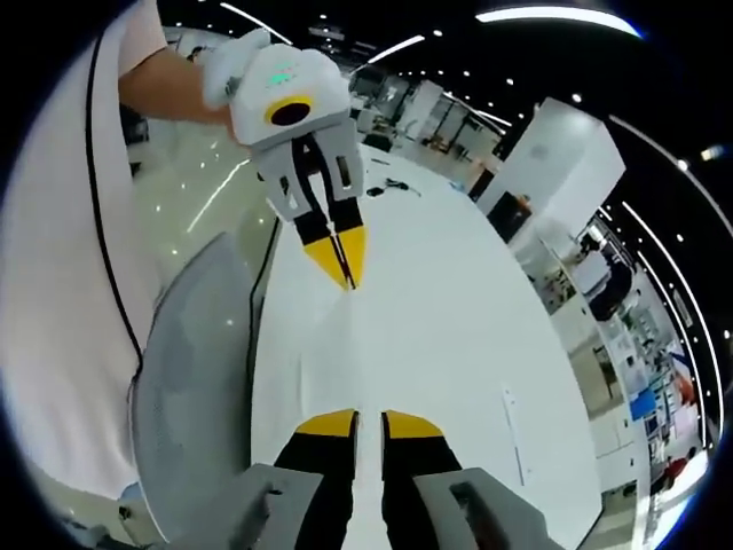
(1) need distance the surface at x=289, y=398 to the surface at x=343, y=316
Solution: around 20.3 cm
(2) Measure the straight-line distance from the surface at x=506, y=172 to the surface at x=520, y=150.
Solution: around 39.8 cm
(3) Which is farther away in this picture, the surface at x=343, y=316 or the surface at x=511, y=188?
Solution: the surface at x=511, y=188
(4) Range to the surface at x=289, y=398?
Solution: around 34.7 cm
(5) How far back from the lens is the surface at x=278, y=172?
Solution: around 13.5 cm
